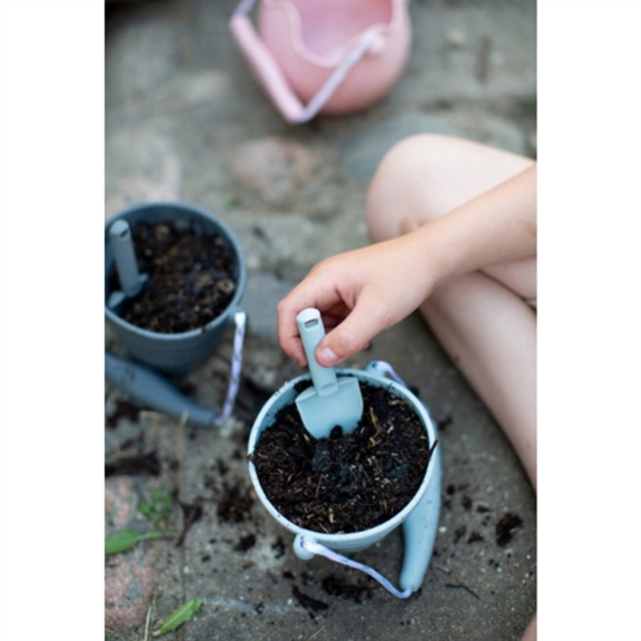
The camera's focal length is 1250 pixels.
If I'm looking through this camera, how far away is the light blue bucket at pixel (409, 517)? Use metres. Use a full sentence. The estimated depth of the light blue bucket at pixel (409, 517) from the camera is 0.901m.
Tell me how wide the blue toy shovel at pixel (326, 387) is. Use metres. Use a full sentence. The width of the blue toy shovel at pixel (326, 387) is 0.042m.
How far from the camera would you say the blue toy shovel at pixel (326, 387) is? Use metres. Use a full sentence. The z-distance from the camera to the blue toy shovel at pixel (326, 387) is 0.835m.
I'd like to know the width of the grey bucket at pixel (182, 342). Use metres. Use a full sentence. The estimated width of the grey bucket at pixel (182, 342) is 0.133m.
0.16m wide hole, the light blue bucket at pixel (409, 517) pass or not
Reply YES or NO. YES.
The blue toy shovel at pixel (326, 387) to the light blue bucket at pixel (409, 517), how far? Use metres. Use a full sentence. As the crow flies, the blue toy shovel at pixel (326, 387) to the light blue bucket at pixel (409, 517) is 0.132m.
